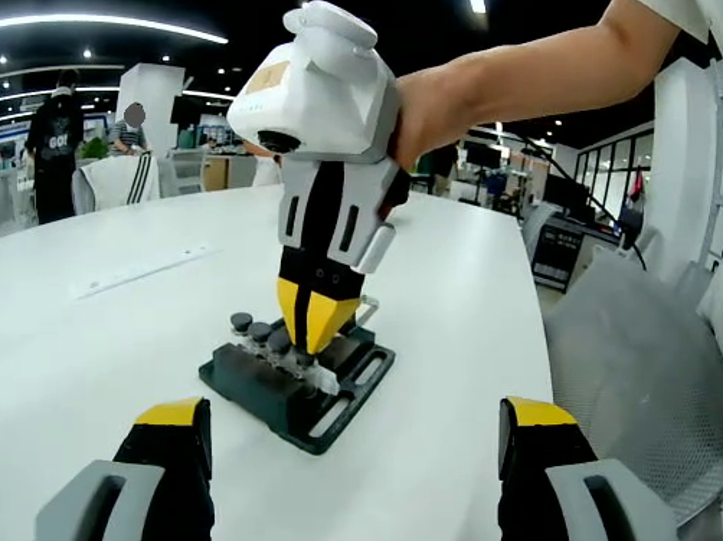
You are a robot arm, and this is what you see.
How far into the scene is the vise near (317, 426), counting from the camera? 21.7 centimetres.
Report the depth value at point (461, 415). 24.7 centimetres.
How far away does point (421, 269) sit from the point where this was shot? 58.3 centimetres.
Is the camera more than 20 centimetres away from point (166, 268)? Yes.
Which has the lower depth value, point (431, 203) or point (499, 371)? Point (499, 371).
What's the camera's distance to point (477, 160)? 394.2 centimetres.
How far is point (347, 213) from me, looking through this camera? 17.2 centimetres.
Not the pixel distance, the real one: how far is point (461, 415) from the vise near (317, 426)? 13.0 centimetres.
